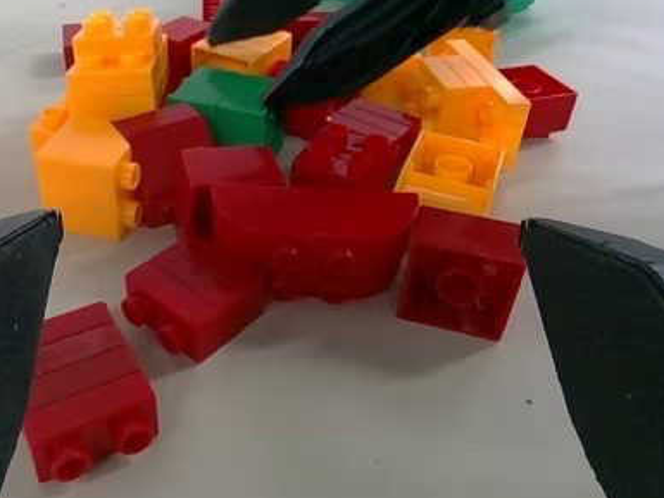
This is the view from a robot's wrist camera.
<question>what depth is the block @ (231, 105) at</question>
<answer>23.7 centimetres</answer>
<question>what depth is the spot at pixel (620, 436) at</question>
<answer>8.3 centimetres</answer>
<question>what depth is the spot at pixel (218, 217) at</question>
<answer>19.3 centimetres</answer>
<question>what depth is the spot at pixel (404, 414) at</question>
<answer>17.2 centimetres</answer>
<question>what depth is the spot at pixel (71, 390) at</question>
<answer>14.6 centimetres</answer>
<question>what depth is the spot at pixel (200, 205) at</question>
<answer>20.3 centimetres</answer>
